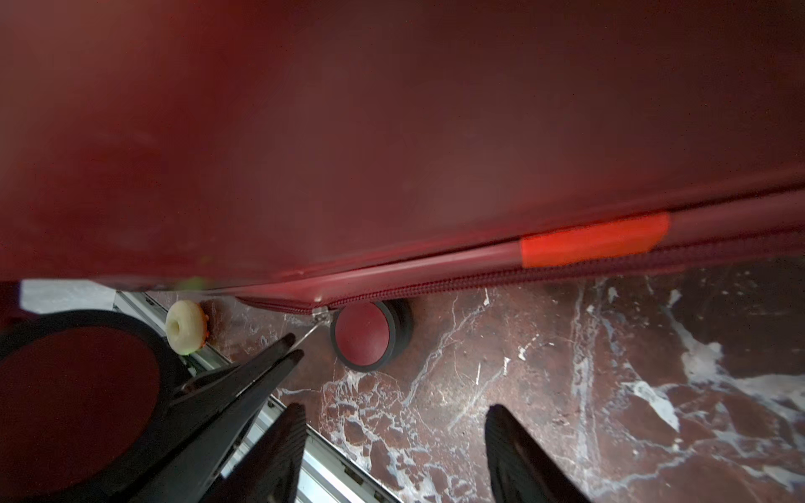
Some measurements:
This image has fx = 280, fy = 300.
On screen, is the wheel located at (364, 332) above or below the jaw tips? above
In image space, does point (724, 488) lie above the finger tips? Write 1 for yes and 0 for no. 0
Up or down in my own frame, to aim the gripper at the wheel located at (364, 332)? down
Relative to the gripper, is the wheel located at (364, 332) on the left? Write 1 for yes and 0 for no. 1
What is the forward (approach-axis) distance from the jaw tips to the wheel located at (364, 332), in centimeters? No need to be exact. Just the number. 11
